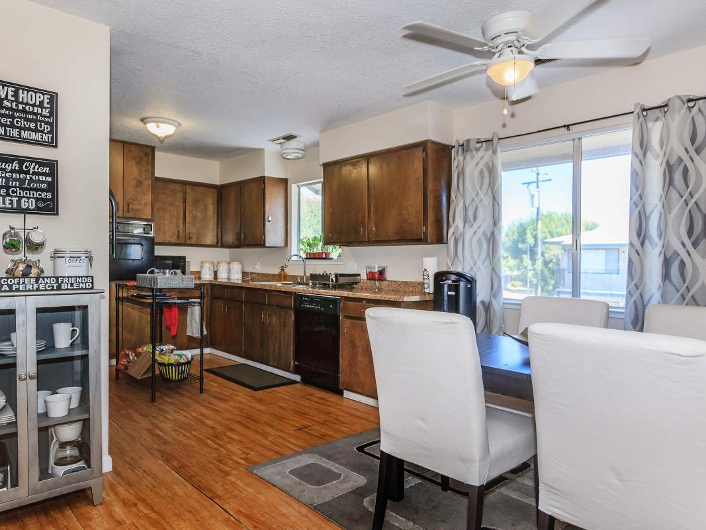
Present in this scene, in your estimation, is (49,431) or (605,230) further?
(605,230)

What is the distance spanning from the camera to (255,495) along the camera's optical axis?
2383 millimetres

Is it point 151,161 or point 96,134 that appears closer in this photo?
point 96,134

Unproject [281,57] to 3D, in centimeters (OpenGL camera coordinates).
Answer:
(-47, 137, -314)

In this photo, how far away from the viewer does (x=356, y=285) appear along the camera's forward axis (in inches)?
191

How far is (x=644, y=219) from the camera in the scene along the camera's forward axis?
3.17 meters

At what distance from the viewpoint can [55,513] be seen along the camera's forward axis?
7.14ft

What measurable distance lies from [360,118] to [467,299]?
2002 millimetres

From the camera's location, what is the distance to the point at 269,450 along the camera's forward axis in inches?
116

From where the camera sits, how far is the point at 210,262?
6.23 m

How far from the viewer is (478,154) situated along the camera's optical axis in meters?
4.01

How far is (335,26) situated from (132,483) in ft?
8.99

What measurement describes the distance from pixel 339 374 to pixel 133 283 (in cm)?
234

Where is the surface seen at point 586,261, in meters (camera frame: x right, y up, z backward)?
(1.73, 0.03, -3.58)

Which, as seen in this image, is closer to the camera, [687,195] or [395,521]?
[395,521]

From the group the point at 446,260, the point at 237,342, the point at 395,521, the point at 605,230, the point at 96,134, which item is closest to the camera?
the point at 395,521

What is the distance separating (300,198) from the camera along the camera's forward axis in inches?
235

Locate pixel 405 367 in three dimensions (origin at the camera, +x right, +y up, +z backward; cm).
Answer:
(20, -40, -185)

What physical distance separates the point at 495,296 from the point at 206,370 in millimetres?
3062

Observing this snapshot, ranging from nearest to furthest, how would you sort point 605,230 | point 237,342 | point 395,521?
point 395,521 < point 605,230 < point 237,342

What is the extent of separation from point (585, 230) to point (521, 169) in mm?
748

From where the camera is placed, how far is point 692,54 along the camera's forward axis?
3059mm

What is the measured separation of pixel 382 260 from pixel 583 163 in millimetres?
1984
